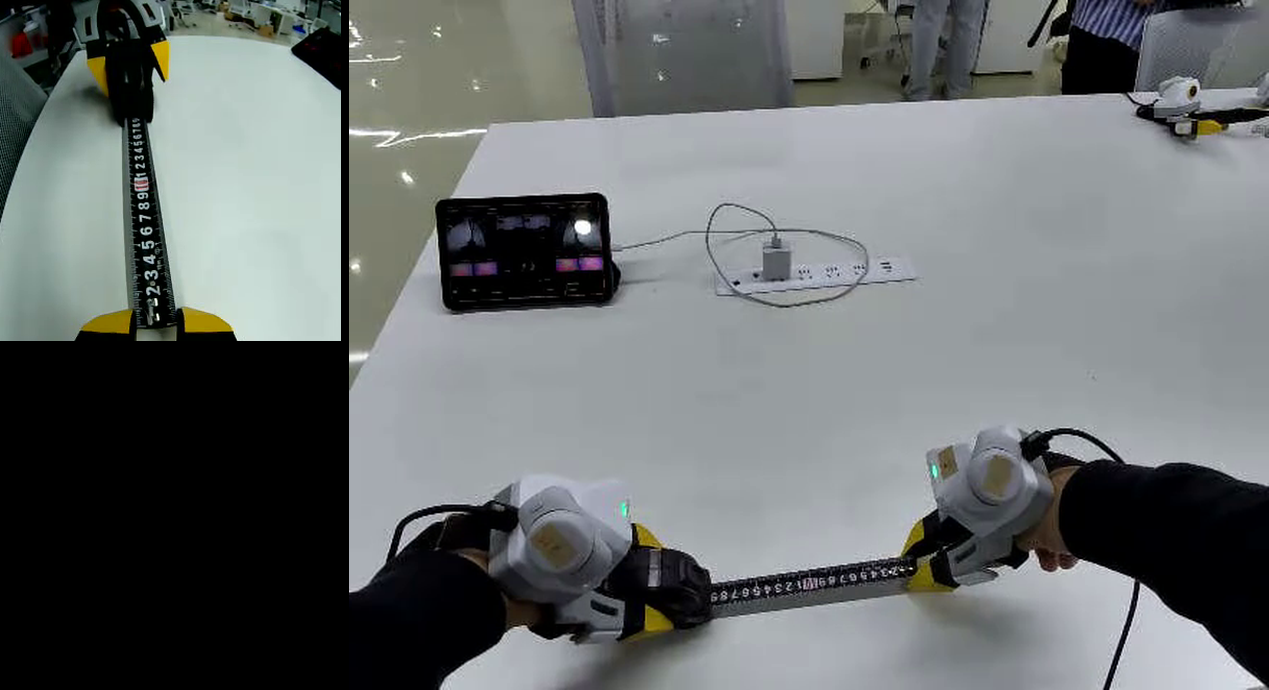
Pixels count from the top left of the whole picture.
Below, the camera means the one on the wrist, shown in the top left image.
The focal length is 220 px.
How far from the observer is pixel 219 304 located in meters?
0.120

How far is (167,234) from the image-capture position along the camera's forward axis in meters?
0.152

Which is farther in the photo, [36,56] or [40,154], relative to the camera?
[36,56]

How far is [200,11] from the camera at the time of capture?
3.809 meters

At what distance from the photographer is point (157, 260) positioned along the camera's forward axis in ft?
0.415

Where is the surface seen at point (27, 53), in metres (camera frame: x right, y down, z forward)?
(-0.811, -0.727, 0.970)

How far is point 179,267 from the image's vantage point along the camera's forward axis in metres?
0.136

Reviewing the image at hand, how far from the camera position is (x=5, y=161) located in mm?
217

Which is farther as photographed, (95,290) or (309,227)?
(309,227)

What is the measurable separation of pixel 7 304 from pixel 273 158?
0.267 meters

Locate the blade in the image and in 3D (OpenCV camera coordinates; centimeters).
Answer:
(142, 218), at (-1.9, 3.3, 14.7)

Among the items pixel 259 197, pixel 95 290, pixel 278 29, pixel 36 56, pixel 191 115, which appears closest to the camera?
pixel 95 290

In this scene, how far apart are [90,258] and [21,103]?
27.1 centimetres

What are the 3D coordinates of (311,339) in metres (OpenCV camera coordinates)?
(0.103, 0.112, 0.096)

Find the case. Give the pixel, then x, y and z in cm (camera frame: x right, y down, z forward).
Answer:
[128, 76], at (-4.0, -9.6, 20.7)

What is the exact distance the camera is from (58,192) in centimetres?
17.7

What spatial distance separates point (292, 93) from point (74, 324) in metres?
0.396

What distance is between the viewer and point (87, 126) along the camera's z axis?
0.777 ft

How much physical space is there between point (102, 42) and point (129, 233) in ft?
0.690
